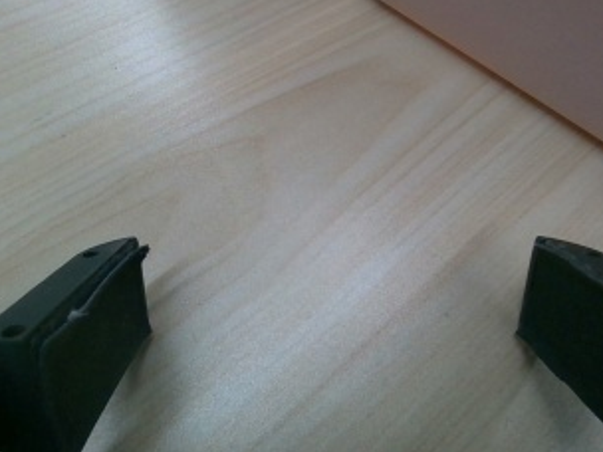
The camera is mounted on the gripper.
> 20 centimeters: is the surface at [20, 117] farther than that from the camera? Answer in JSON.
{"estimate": false}
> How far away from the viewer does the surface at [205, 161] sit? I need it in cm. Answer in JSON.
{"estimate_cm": 12.1}
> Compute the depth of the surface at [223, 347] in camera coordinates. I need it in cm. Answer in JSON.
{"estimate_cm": 9.8}
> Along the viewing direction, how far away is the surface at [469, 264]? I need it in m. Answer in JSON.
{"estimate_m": 0.109}
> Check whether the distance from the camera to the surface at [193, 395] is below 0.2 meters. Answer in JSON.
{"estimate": true}
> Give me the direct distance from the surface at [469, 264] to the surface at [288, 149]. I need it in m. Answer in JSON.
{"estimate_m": 0.058}
